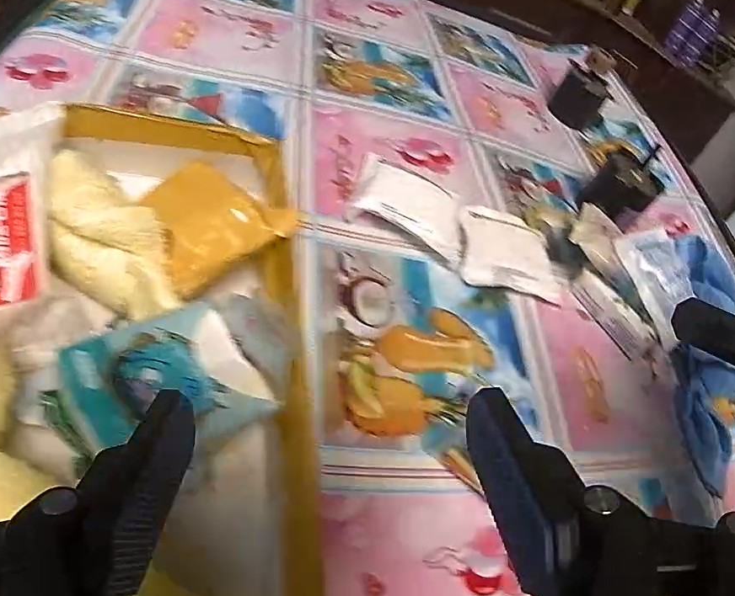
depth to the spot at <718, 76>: 55.3 inches
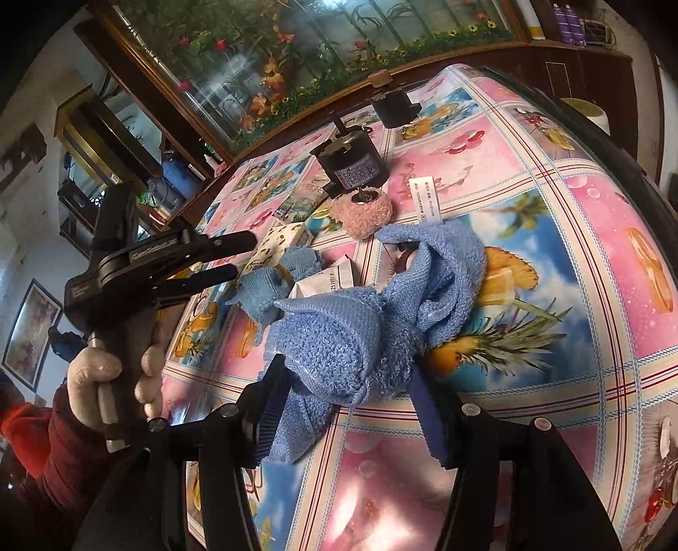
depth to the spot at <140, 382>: 5.5 inches
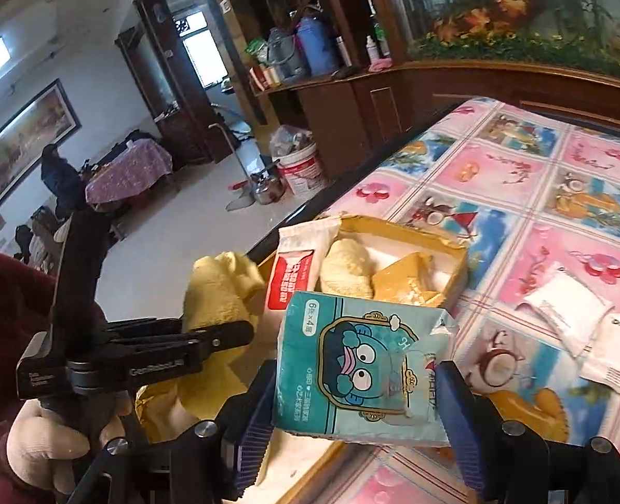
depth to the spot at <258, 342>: 10.5 inches
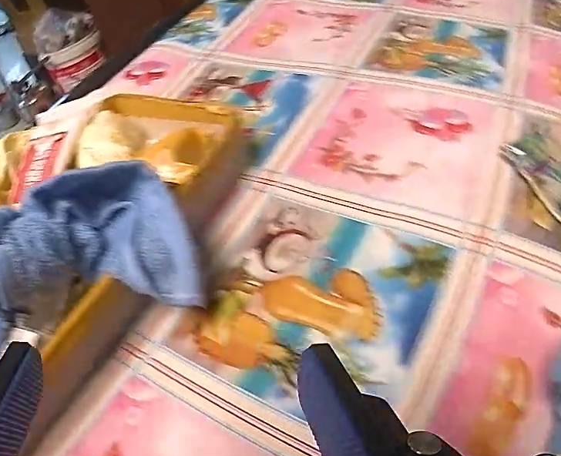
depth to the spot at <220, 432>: 8.5 inches
